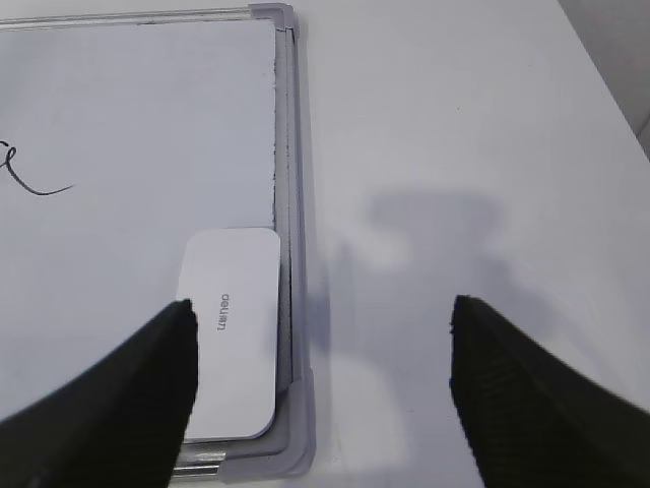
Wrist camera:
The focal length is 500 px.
Teleop check — nudging the hand 30 centimeters forward, would it still be short of the white eraser? Write 1 for yes and 0 for no.
=> 0
What lateral offset do the fingertips have to make up to be aligned with the white eraser? Round it. Tell me briefly.
=> Should be 5 centimeters left.
